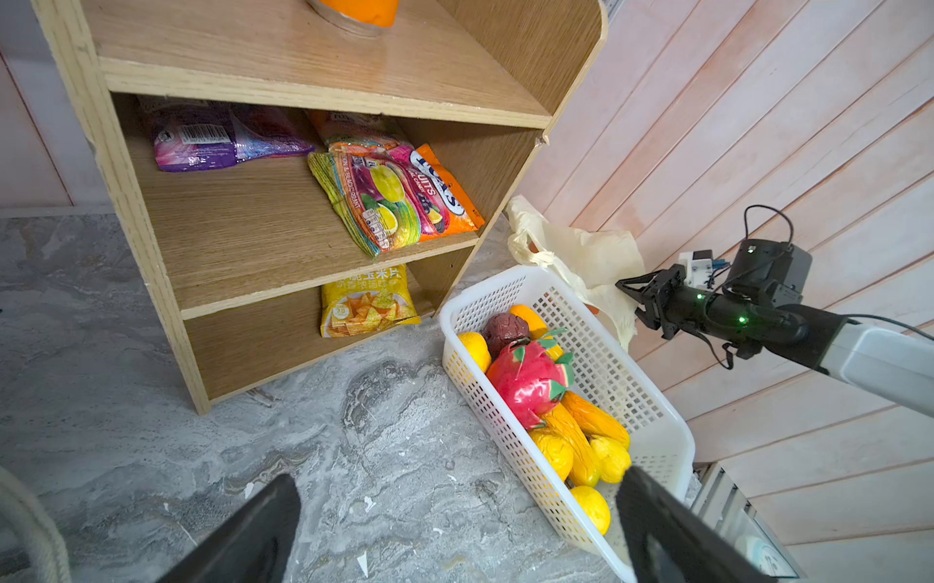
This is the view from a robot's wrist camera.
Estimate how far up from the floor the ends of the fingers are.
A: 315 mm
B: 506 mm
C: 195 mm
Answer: A
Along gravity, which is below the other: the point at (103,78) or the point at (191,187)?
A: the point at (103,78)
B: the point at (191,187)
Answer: B
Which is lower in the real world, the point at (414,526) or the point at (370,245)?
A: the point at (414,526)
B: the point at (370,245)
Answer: A
